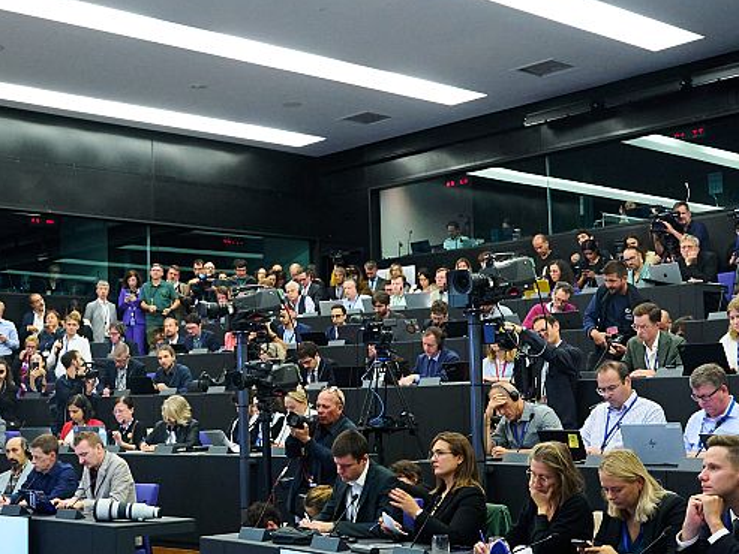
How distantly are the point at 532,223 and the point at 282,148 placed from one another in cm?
383

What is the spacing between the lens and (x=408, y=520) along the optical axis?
17.6ft

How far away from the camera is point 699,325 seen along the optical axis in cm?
838

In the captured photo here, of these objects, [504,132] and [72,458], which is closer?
[72,458]

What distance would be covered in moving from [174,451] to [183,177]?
24.1 ft

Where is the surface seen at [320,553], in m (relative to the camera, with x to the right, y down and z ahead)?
(-0.20, 1.09, 4.55)

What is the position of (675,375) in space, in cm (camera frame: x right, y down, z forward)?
(185, 60, 728)

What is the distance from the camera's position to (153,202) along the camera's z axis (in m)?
14.6

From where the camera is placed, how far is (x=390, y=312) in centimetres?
1077

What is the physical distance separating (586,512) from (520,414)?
2399 millimetres

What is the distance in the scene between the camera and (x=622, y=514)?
435cm

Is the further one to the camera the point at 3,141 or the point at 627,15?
the point at 3,141

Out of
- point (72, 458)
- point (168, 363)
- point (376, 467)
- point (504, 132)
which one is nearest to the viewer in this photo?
point (376, 467)

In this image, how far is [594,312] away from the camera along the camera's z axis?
8705mm

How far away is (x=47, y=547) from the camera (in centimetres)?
620

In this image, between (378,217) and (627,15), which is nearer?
(627,15)

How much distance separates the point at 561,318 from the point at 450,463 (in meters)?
4.68

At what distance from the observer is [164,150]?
14.8 m

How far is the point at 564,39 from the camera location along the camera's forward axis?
11493mm

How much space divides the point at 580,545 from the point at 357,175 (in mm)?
12086

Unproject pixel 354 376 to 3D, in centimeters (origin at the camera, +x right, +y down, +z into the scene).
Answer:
(-14, 84, 974)

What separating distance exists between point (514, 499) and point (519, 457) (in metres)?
0.22

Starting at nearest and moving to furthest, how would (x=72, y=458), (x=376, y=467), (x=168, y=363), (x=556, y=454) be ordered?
(x=556, y=454)
(x=376, y=467)
(x=72, y=458)
(x=168, y=363)
